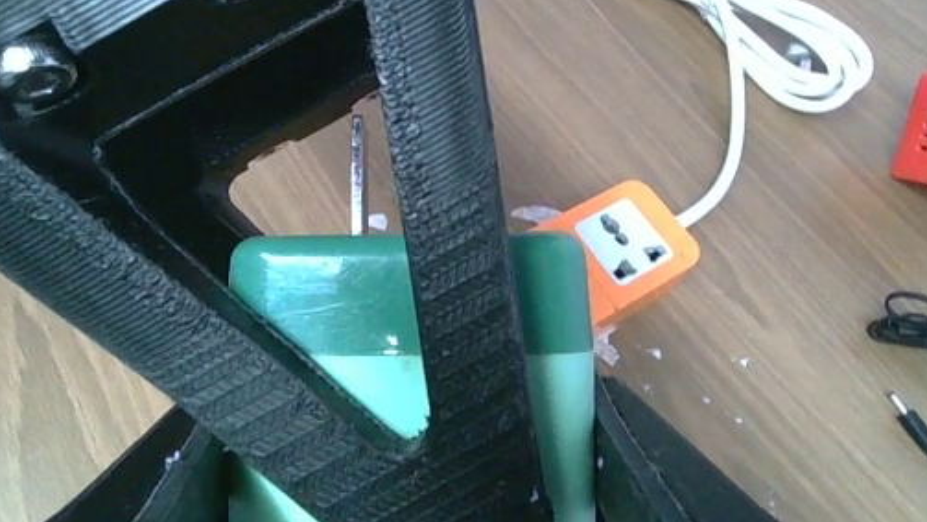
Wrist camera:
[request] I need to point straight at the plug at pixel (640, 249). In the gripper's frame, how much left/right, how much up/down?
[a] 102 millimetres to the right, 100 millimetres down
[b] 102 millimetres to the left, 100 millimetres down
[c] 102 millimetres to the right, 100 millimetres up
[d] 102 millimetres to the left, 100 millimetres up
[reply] a
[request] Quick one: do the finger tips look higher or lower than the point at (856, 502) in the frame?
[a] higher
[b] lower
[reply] a
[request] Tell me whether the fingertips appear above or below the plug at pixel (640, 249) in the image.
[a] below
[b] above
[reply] a
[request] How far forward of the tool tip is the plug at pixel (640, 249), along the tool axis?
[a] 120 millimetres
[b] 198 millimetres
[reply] b
